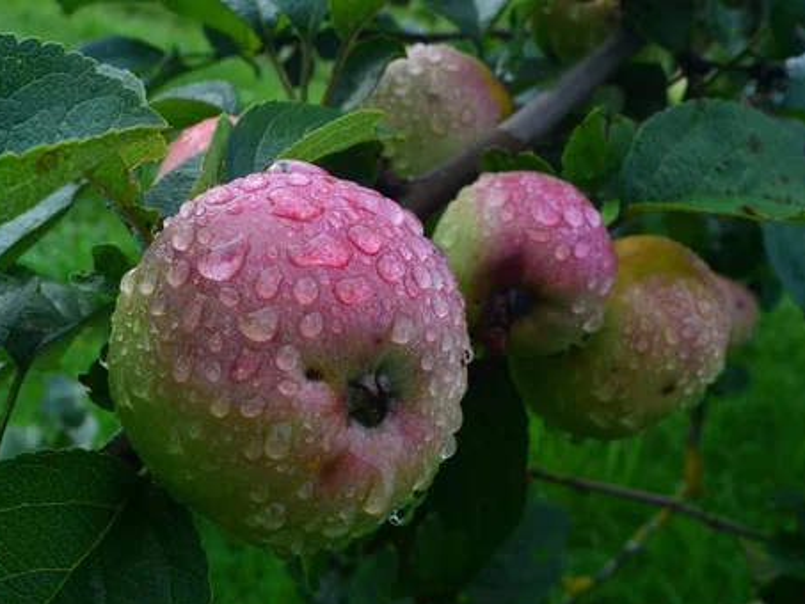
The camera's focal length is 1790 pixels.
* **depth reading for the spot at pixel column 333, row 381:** 11.7 inches
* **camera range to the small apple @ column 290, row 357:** 11.6 inches
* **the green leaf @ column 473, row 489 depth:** 15.6 inches
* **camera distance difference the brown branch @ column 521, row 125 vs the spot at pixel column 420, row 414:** 4.1 inches
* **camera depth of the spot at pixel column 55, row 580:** 12.0 inches
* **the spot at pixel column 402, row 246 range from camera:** 12.1 inches
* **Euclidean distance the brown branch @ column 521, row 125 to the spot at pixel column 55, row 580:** 6.6 inches
